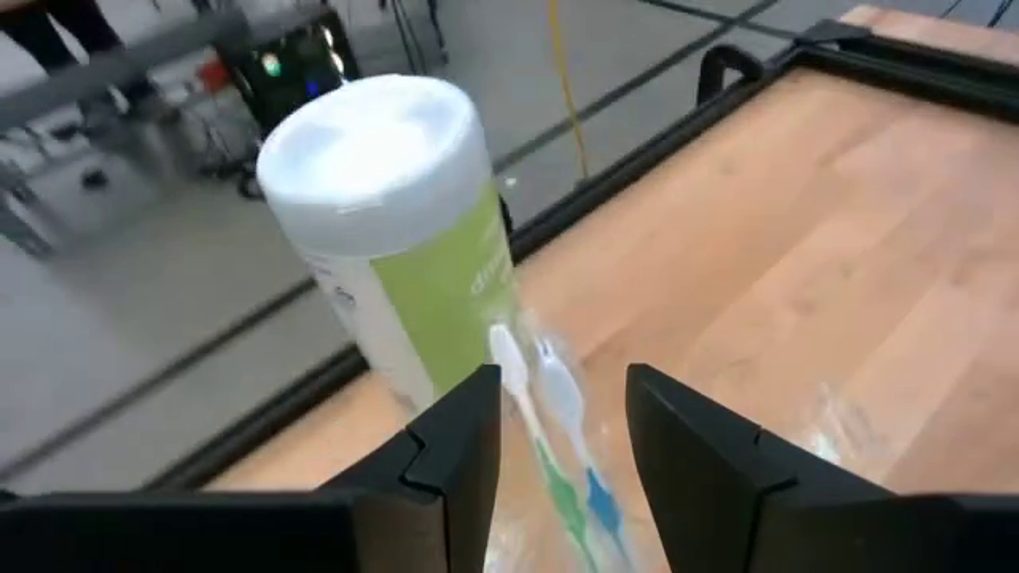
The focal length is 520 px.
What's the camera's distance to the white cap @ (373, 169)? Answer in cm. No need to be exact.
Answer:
Looks like 22 cm.
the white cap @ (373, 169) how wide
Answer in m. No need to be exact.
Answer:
Roughly 0.10 m.
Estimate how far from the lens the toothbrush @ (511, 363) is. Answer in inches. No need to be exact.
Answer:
Roughly 9 in.
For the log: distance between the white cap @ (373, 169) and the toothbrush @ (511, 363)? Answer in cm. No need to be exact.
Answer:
Roughly 10 cm in a straight line.
